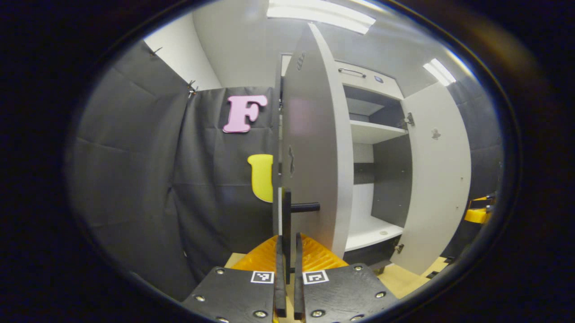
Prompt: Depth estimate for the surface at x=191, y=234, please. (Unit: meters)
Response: Roughly 0.756 m

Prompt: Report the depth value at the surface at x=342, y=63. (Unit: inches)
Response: Roughly 16.0 in

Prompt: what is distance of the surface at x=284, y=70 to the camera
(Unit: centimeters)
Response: Roughly 38.6 cm

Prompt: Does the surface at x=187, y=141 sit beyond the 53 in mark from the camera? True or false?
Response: False

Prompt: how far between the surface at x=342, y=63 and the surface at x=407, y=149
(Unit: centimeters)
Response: Roughly 47.3 cm

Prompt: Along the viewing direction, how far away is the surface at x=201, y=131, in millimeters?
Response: Roughly 855 mm

